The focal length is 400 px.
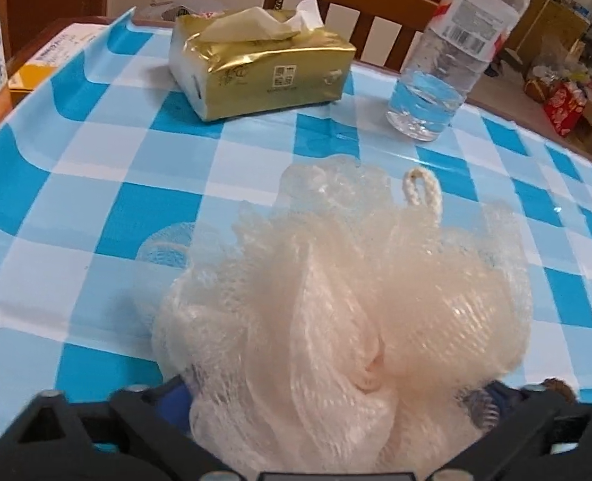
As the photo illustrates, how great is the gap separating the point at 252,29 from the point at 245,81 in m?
0.046

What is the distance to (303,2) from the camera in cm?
31.0

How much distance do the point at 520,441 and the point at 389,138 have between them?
313mm

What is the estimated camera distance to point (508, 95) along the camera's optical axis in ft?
8.815

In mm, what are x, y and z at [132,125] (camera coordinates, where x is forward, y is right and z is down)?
(277, -126, -90)

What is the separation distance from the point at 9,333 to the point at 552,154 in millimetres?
590

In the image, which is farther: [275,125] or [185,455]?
[275,125]

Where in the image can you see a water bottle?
(453,52)

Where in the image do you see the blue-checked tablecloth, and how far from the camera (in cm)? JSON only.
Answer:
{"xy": [74, 212], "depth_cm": 22.0}

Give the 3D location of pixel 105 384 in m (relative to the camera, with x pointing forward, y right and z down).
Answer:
(0.166, -0.094, 0.066)

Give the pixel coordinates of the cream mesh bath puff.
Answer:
[341,306]

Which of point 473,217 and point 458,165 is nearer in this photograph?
point 473,217

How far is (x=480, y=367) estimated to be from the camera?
4.24 inches

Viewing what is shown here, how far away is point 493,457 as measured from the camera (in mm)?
59

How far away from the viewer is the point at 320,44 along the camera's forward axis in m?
0.302

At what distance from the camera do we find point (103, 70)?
1.036 feet

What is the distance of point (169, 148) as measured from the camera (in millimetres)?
270

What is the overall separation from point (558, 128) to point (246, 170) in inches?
127.25

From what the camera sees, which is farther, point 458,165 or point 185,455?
point 458,165

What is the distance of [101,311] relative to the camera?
0.616ft

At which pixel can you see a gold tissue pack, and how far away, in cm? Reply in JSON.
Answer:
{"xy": [260, 58], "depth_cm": 27.7}
